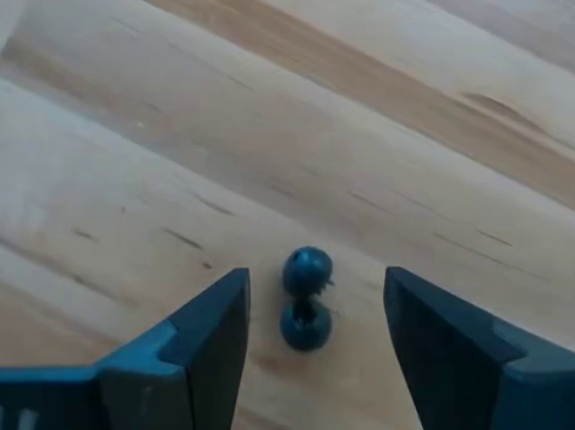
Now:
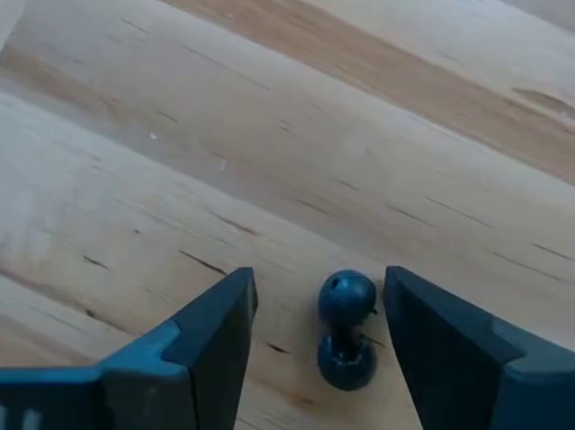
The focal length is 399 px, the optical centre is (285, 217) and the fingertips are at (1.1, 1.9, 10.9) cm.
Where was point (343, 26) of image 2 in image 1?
[312, 31]
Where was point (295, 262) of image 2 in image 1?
[264, 239]
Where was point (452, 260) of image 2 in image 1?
[405, 242]
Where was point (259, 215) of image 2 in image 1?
[236, 198]
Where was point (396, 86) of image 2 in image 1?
[360, 86]
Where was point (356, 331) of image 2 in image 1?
[313, 299]
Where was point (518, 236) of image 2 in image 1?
[464, 223]
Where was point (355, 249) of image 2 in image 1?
[319, 230]
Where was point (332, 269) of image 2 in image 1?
[296, 246]
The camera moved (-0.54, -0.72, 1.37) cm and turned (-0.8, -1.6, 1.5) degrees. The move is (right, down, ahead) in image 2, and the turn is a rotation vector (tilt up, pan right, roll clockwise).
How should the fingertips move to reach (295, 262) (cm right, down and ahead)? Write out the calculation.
Match in image 1: (264, 239)
Lens distortion: small
Without the rotation = (264, 239) rotated by (0.8, 1.6, -1.5) degrees = (276, 234)
Parallax in y = 234 - 262 = -28 px
Pixels from centre = 234 - 217 = 17 px
Depth = (focal length * move down - pixels from centre * move ahead) / parallax = (399 * (-0.72) - 17 * 1.37) / (-28) = (-287.28 - 23.29) / (-28) = -310.57 / (-28) = 11.1 cm
Right of the camera = (x - centre x) * depth / focal length = (295 - 285) * 11.1 / 399 = 0.3 cm
Down from the camera = (y - centre y) * depth / focal length = (262 - 217) * 11.1 / 399 = 1.3 cm
Offset = (right, down, depth) - fingertips = (0.3, 1.3, 11.1) - (1.1, 1.9, 10.9) = (-0.8, -0.6, 0.2) cm
Between the fingers? yes
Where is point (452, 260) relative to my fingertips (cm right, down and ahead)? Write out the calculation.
Match in image 1: (405, 242)
Lens distortion: small
Without the rotation = (405, 242) rotated by (0.8, 1.6, -1.5) degrees = (418, 233)
Parallax in x = 418 - 452 = -34 px
Pixels from centre = 418 - 285 = 133 px
Depth = (focal length * move right - pixels from centre * move ahead) / parallax = (399 * (-0.54) - 133 * 1.37) / (-34) = (-215.46 - 182.21) / (-34) = -397.67 / (-34) = 11.7 cm
Right of the camera = (x - centre x) * depth / focal length = (452 - 285) * 11.7 / 399 = 4.9 cm
Down from the camera = (y - centre y) * depth / focal length = (260 - 217) * 11.7 / 399 = 1.3 cm
Offset = (right, down, depth) - fingertips = (4.9, 1.3, 11.7) - (1.1, 1.9, 10.9) = (3.8, -0.6, 0.8) cm
Between the fingers? maybe
